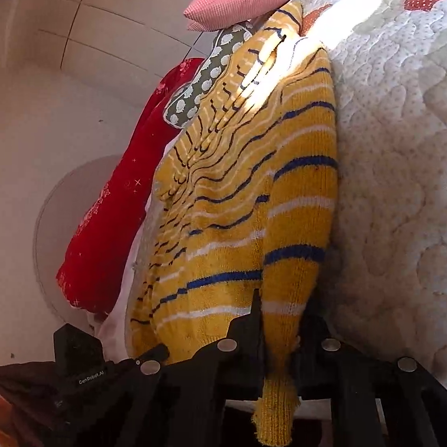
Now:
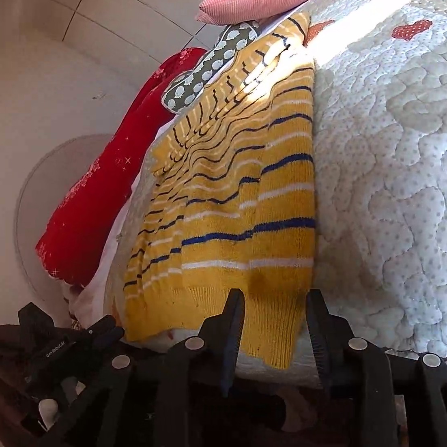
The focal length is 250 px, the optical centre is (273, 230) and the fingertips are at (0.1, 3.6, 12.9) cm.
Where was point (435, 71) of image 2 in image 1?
out of view
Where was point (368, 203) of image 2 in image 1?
[416, 265]
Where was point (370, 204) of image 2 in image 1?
[420, 268]
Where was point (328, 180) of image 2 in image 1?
[355, 226]
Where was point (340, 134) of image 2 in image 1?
[364, 149]
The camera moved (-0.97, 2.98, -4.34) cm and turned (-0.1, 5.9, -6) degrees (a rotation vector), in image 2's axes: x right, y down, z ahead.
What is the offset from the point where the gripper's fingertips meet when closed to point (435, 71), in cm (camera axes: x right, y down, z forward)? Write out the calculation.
Same point in image 1: out of view, so can't triangulate
Depth by eye ≈ 11.5 cm
Right of the camera ≈ 10.9 cm
Down from the camera ≈ -10.6 cm
Offset = (right, down, depth) - fingertips = (10.9, -10.6, 11.5) - (0.1, 3.6, 12.9) = (10.8, -14.2, -1.4) cm
Between the fingers? no
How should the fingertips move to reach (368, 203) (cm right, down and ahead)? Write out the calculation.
Same point in image 1: (416, 265)
Lens distortion: significant, but it mostly cancels in the depth
Without the rotation = (416, 265) rotated by (0.1, -5.9, 6) degrees = (380, 276)
Disparity in y = 276 - 203 = 73 px
Pixels from centre = 276 - 230 = 46 px
Depth = (focal length * move down - pixels from centre * move ahead) / disparity = (250 * 2.98 - 46 * (-4.34)) / 73 = (745 - (-199.64)) / 73 = 944.64 / 73 = 12.9 cm
Right of the camera ≈ 5.2 cm
Down from the camera ≈ -1.5 cm
Offset = (right, down, depth) - fingertips = (5.2, -1.5, 12.9) - (0.1, 3.6, 12.9) = (5.1, -5.1, 0.0) cm
Between the fingers? no
